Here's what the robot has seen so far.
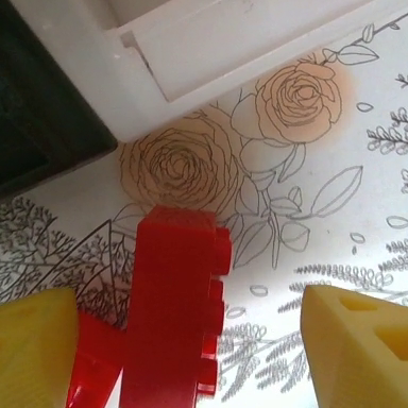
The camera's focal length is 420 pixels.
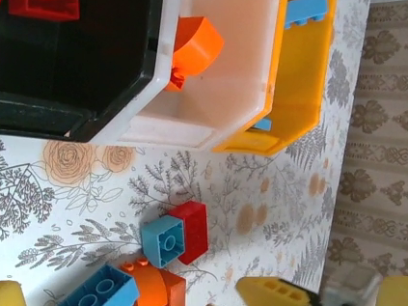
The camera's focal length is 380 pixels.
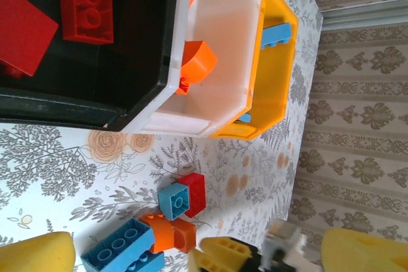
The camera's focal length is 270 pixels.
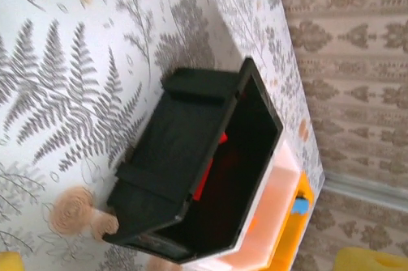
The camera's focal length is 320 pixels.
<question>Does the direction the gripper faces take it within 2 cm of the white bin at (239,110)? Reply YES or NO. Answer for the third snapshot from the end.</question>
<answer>NO</answer>
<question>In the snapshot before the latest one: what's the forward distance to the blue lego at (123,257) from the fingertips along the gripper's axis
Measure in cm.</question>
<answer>The blue lego at (123,257): 10.5 cm.</answer>
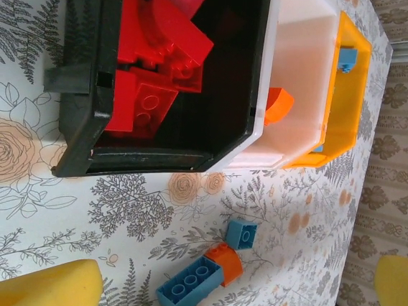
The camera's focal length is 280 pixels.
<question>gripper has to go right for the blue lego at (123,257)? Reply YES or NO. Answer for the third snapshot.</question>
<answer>NO</answer>
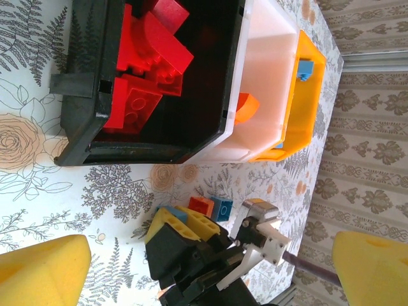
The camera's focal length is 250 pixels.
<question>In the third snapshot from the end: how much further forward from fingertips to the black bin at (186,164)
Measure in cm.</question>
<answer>14.1 cm forward.</answer>
